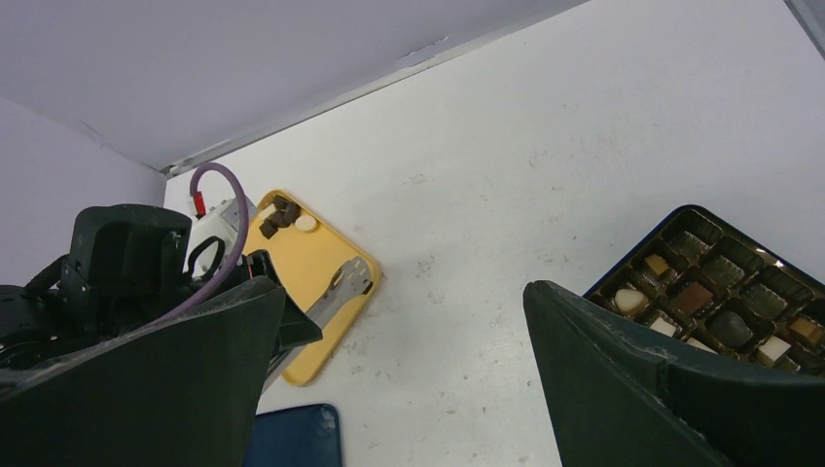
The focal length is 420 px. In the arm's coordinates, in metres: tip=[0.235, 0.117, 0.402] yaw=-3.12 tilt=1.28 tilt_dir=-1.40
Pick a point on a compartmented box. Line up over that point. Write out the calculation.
Compartmented box: at (699, 284)
Where the gripper would land: (554, 363)
Gap right in the picture ≈ 0.158 m
Gap up in the picture ≈ 0.072 m
Picture right, in the arm's axes = (cos(yaw), sin(yaw)) = (cos(-3.12), sin(-3.12)) = (-1.000, -0.022)
Picture up, in the arm's axes = (-sin(yaw), cos(yaw)) = (0.022, -1.000)
Move = gap right × picture right + gap up × picture up = 0.158 × (-1.000, -0.022) + 0.072 × (0.022, -1.000) = (-0.156, -0.075) m
Target = tip + move = (0.235, 0.117) + (-0.156, -0.075) = (0.079, 0.042) m
Length of the move = √((-0.156)² + (-0.075)²) = 0.173 m
Lined up before the move (within 0.02 m)? 0.173 ≥ 0.02, so no
